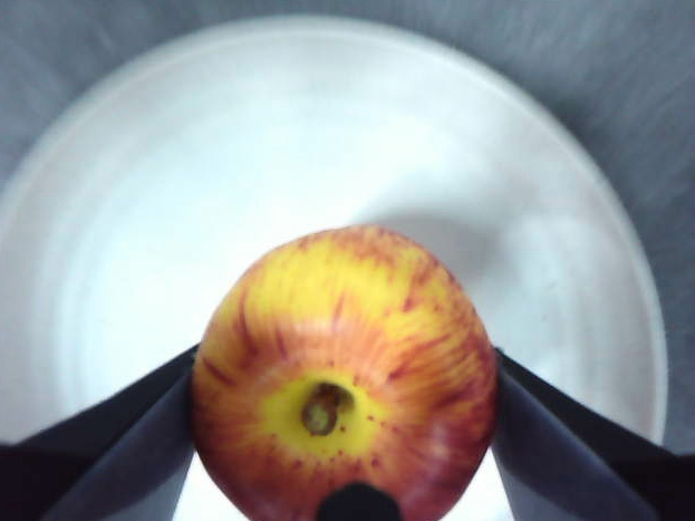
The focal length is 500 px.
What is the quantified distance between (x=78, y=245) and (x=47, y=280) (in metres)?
0.018

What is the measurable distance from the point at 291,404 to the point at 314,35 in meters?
0.118

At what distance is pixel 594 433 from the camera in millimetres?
89

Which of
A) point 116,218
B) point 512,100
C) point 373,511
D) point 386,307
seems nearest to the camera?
point 373,511

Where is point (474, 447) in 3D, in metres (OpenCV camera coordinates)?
(0.025, 0.037, 0.098)

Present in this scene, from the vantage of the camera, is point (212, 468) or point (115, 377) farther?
point (115, 377)

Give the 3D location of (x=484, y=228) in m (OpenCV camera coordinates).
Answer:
(0.044, -0.010, 0.161)

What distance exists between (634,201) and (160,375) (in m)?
0.144

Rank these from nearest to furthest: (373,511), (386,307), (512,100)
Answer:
1. (373,511)
2. (386,307)
3. (512,100)

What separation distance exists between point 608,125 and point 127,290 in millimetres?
166

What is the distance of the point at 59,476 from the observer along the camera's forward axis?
6.8 centimetres

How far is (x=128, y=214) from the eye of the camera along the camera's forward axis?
171 mm

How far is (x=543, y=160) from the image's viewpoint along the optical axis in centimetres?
15.4

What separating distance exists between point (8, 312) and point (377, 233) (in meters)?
0.148

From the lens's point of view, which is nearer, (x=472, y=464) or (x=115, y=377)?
(x=472, y=464)

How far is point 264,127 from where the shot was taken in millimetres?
169

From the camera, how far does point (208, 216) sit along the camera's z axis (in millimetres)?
173

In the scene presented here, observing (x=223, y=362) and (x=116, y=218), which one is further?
(x=116, y=218)

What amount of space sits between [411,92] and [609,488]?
0.122 metres

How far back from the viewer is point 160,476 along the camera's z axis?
99 millimetres

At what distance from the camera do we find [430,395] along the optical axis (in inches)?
3.70

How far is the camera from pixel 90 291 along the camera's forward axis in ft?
0.570

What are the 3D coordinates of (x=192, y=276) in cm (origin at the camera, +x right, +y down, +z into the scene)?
(-5.3, 0.5, 17.3)
